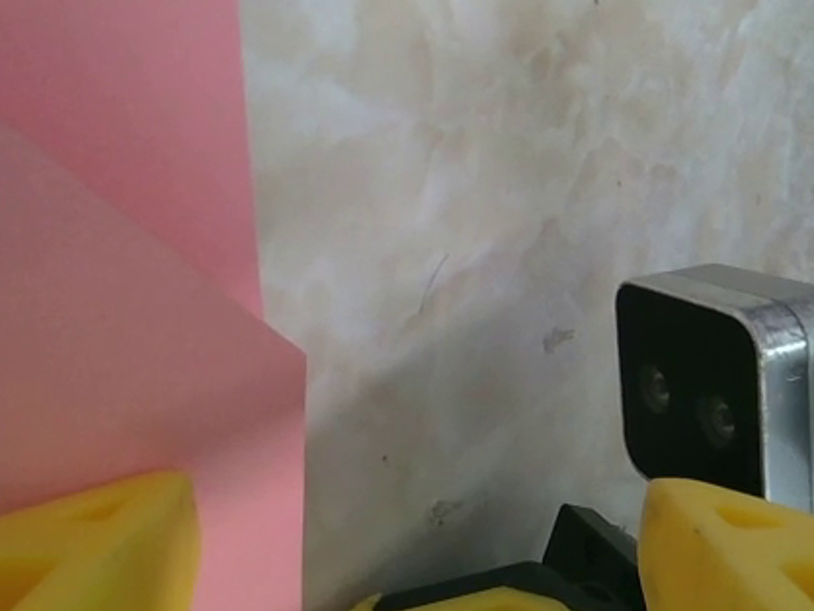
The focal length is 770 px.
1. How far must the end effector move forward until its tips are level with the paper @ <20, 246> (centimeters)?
0.7 cm
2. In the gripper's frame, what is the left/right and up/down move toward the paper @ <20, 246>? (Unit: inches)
Left 1.8 in, up 1.3 in
